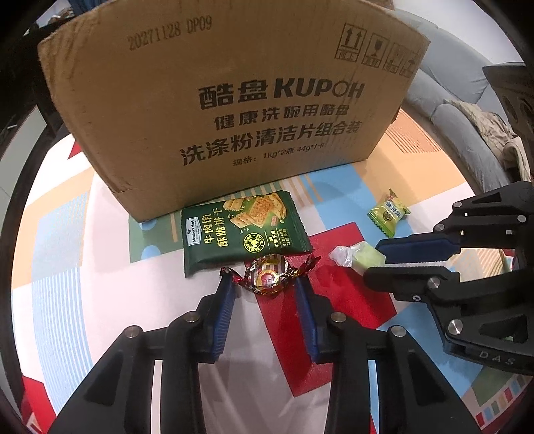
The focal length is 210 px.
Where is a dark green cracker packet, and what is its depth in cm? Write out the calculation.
Position in the image: (232, 231)
Endpoints: (183, 243), (300, 219)
Size in the image = √((300 − 183)² + (243 − 219)²) = 119 px
Actual size ≈ 8.4 cm
Distance from the camera = focal length × actual size / size in the image = 210 × 8.4 / 119 = 14.8 cm
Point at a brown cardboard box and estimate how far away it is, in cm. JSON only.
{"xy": [186, 101], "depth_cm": 7.6}
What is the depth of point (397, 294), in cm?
8.9
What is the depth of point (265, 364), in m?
0.11
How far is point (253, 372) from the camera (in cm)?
10.6
